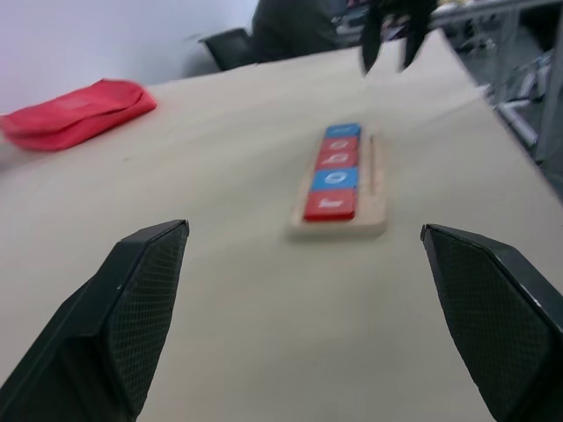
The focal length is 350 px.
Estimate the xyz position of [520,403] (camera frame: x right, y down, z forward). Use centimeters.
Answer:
(4.4, 3.5, 6.3)

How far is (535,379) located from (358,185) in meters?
0.197

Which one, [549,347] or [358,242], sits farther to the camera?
[358,242]

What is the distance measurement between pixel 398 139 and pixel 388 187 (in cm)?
8.7

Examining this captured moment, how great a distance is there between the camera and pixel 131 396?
0.216ft

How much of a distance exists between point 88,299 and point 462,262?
8.0 centimetres

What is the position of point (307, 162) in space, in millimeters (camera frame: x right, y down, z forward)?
(24, -46, 314)

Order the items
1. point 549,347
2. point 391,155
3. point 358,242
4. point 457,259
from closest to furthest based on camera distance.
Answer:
point 549,347, point 457,259, point 358,242, point 391,155

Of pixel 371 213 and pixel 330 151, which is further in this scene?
pixel 330 151

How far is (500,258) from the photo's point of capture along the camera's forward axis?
7.0 cm

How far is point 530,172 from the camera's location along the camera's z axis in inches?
9.21

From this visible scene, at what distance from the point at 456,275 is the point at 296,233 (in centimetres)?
15.0

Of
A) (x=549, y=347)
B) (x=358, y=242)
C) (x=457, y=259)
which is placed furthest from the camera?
(x=358, y=242)

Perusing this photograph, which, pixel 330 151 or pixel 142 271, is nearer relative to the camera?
pixel 142 271

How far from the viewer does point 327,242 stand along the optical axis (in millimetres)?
216

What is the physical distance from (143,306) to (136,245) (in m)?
0.013

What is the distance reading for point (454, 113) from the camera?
0.343 meters

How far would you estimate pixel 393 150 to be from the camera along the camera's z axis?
0.296 meters

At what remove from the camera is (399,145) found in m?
0.305

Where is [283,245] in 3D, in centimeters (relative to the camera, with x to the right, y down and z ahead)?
(0.2, 2.1, 22.3)

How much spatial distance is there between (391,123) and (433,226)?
0.891 ft

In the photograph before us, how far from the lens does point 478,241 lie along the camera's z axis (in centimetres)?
7.9

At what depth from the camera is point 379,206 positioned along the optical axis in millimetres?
225
